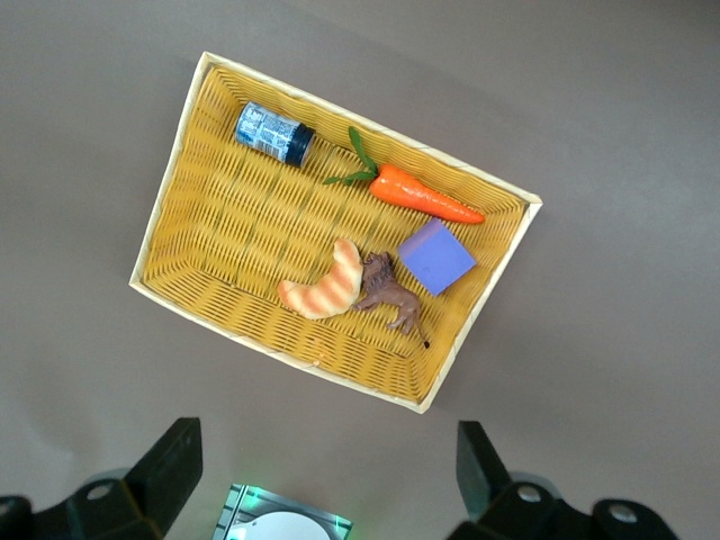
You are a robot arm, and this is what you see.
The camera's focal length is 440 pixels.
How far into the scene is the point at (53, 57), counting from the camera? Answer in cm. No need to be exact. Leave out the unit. 51
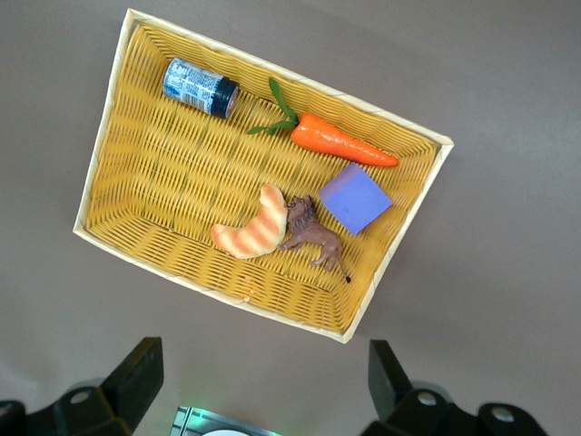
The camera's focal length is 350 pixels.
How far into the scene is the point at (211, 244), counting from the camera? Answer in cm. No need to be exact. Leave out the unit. 51
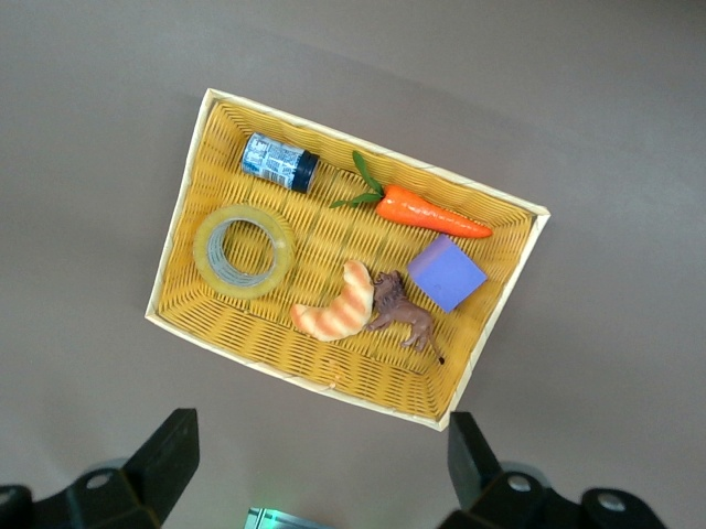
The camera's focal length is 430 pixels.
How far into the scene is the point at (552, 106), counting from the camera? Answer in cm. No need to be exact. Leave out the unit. 50
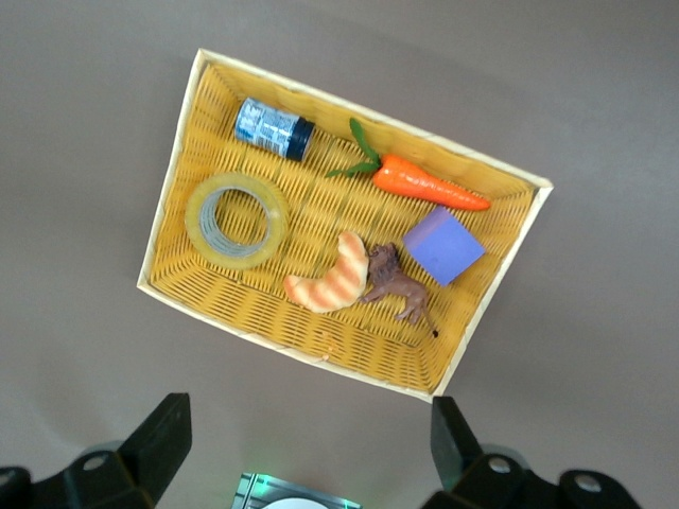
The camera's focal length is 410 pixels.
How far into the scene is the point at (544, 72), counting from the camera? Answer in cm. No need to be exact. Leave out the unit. 46
